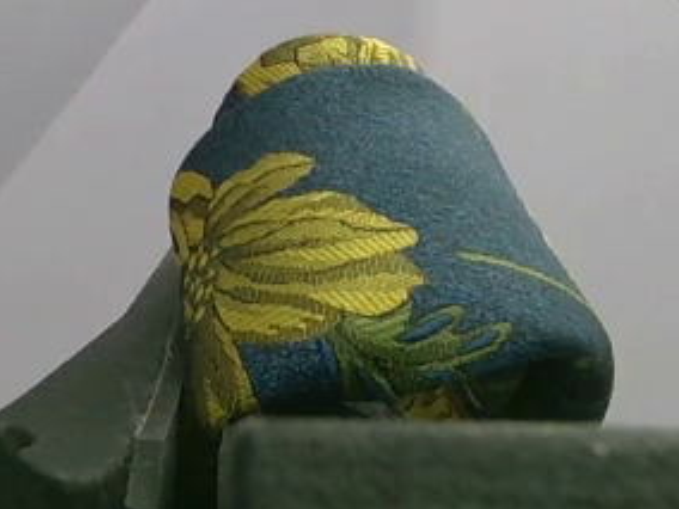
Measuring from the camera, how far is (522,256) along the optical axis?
93mm

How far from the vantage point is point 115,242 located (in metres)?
0.749

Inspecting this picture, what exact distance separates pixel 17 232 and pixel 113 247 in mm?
106

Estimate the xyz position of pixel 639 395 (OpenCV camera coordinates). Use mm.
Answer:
(170, 79, 559)

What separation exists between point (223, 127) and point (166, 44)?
72.2 cm

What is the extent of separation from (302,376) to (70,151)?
759mm

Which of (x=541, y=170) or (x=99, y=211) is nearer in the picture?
(x=541, y=170)

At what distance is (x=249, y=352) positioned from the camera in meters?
0.084

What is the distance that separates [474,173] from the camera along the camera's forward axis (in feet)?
0.325

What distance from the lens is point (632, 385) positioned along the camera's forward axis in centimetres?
56.2

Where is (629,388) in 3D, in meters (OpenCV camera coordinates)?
(0.165, 0.075, 0.561)

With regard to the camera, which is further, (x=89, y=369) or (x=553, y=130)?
(x=553, y=130)

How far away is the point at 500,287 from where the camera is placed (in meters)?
0.088

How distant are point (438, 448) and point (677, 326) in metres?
0.562

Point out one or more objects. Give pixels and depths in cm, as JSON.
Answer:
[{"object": "roll", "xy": [393, 242], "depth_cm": 8.8}]

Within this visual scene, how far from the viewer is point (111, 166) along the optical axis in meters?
0.775

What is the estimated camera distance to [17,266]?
78.3 cm

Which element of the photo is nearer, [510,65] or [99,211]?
[510,65]
